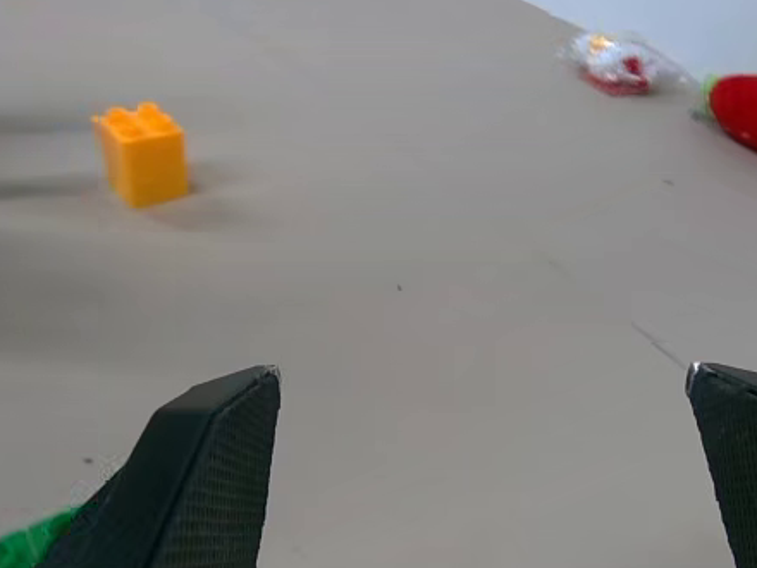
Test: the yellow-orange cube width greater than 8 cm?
nope
